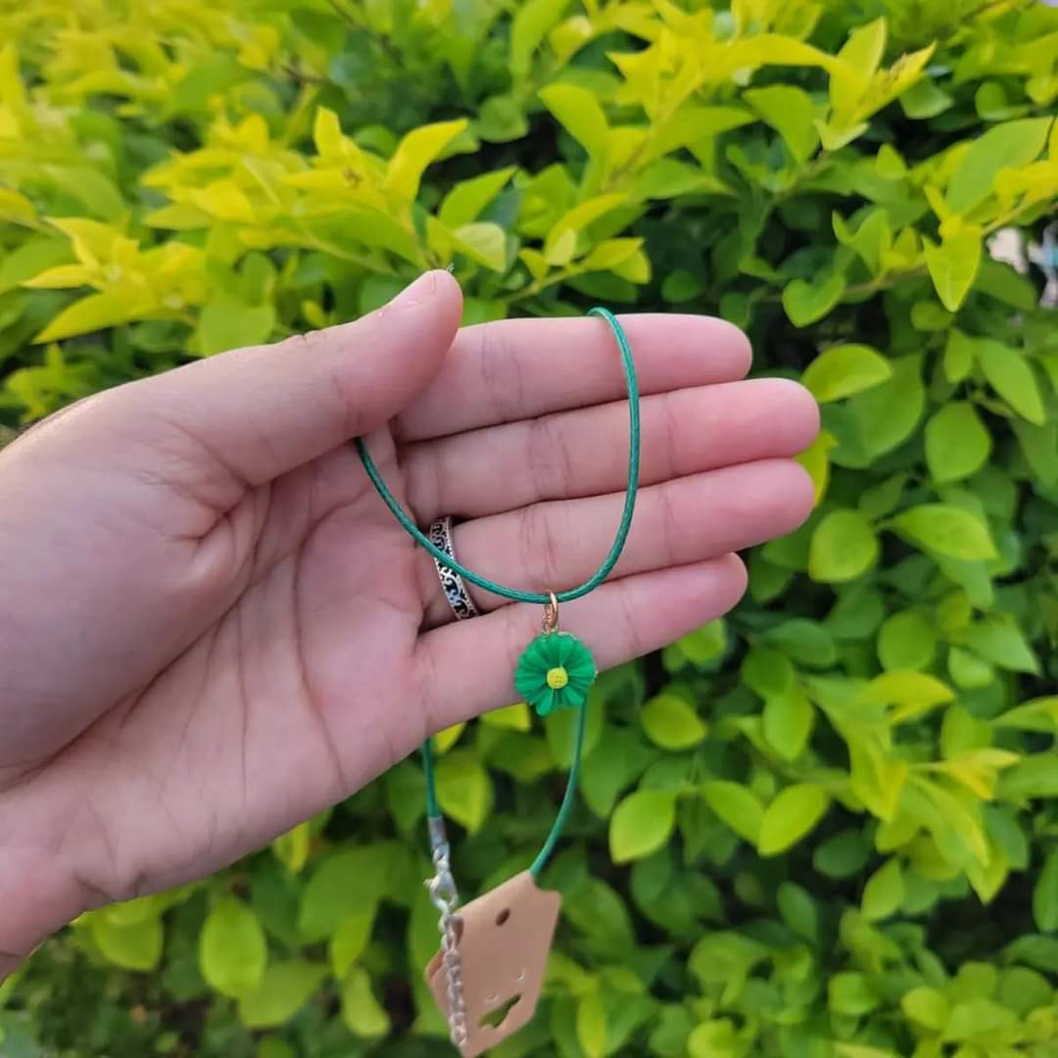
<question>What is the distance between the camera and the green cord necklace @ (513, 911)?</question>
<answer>It's roughly 263 millimetres from the lens.</answer>
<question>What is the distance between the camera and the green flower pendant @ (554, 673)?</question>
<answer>It's roughly 254 millimetres from the lens.</answer>
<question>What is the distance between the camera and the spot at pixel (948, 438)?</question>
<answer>It's roughly 257 millimetres from the lens.</answer>
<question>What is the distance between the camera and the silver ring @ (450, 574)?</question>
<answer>It's roughly 272 millimetres from the lens.</answer>
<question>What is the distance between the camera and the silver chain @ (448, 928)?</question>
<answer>It's roughly 256 millimetres from the lens.</answer>
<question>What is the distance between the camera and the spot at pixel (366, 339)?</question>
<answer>It's roughly 235 millimetres from the lens.</answer>
